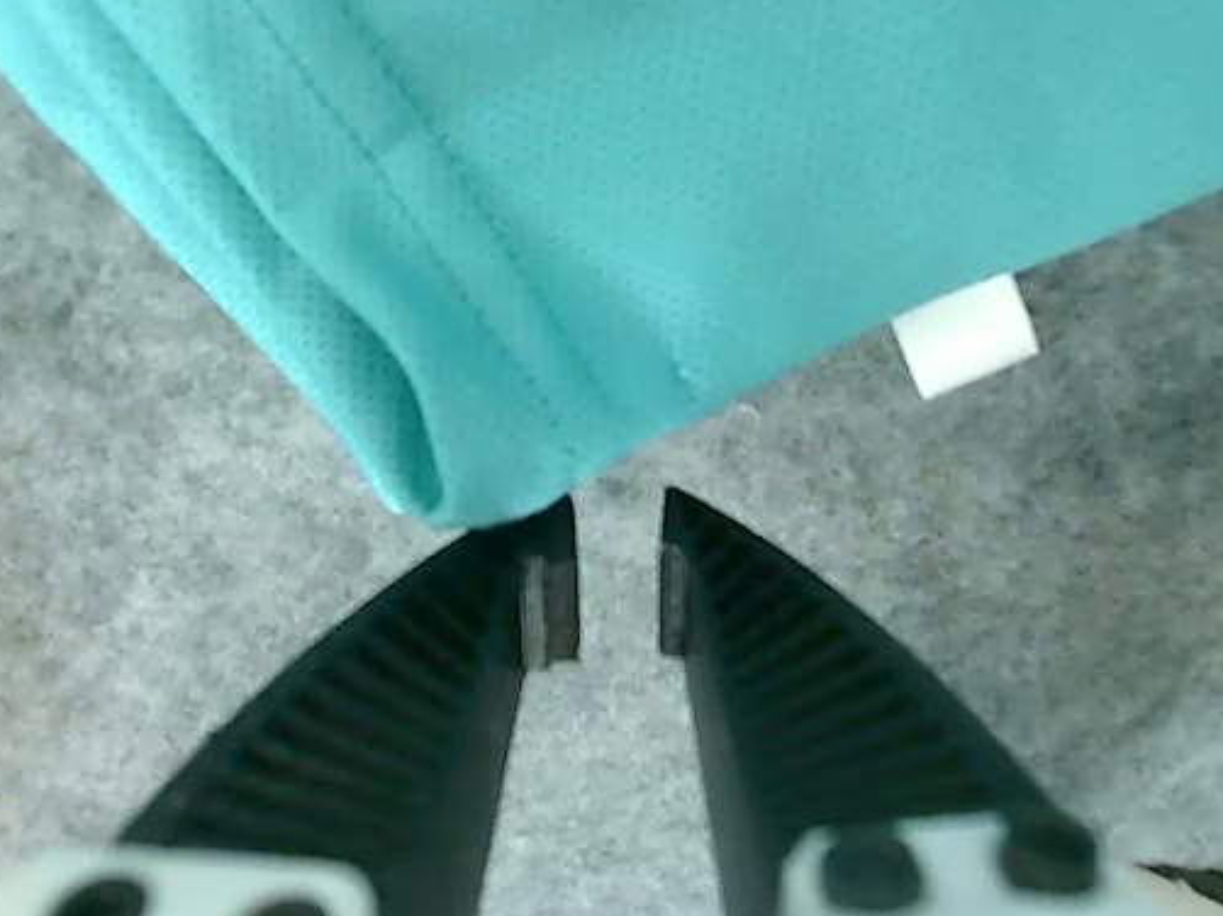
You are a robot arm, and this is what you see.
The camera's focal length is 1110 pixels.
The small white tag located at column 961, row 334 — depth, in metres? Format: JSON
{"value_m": 0.127}
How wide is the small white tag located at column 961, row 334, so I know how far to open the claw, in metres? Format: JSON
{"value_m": 0.014}
